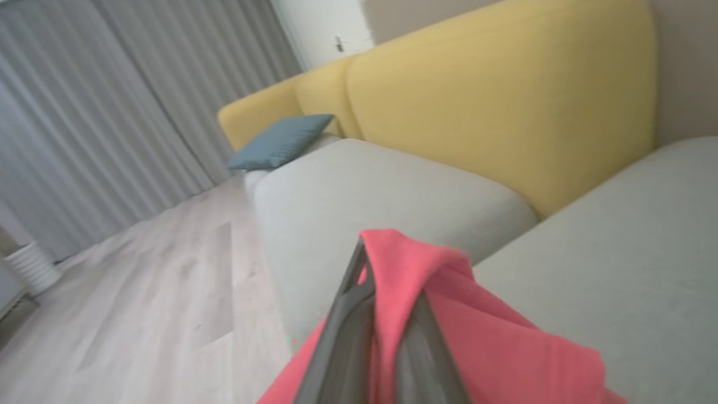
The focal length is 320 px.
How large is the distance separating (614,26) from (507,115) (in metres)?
0.227

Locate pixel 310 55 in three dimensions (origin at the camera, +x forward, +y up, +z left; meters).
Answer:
(2.904, 1.307, 0.427)

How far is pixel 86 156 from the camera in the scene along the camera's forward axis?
3051 millimetres

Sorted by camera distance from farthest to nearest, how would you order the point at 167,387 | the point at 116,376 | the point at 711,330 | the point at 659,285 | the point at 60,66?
the point at 60,66 → the point at 116,376 → the point at 167,387 → the point at 659,285 → the point at 711,330

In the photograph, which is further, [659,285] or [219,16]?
[219,16]

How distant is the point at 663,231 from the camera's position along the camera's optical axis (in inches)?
14.53

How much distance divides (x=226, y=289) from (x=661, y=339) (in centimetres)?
151.0

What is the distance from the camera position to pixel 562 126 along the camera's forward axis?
0.571m

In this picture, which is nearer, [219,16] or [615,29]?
[615,29]

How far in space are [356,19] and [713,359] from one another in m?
1.969

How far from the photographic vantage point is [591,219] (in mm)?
451

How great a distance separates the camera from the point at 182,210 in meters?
3.084

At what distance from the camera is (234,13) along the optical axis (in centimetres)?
317.6

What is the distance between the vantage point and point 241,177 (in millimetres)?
3323

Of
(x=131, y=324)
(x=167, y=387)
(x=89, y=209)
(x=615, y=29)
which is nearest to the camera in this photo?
(x=615, y=29)

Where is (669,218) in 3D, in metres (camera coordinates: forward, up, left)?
(0.384, -0.021, -0.413)

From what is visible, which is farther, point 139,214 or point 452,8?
point 139,214

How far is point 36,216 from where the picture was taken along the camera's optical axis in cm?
301.6

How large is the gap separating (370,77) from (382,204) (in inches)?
26.26

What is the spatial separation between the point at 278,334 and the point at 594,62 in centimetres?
110.4

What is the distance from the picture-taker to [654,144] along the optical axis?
0.676 meters

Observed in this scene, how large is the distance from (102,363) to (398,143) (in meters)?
1.519

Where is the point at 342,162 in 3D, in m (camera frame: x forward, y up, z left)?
(1.204, 0.146, 0.060)
